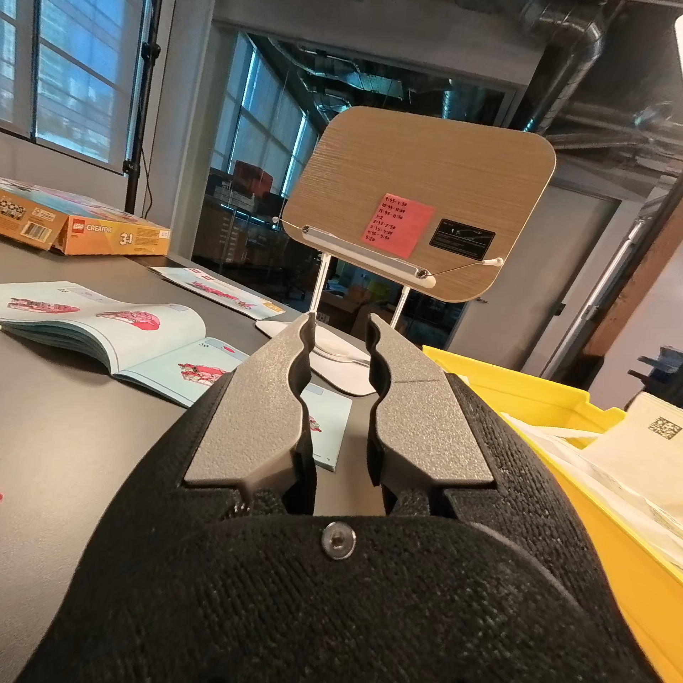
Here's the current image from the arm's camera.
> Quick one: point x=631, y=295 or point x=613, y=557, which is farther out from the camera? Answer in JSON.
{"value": "point x=631, y=295"}
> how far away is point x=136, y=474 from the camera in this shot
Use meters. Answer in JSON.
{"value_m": 0.07}
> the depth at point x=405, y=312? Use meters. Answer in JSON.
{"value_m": 4.40}
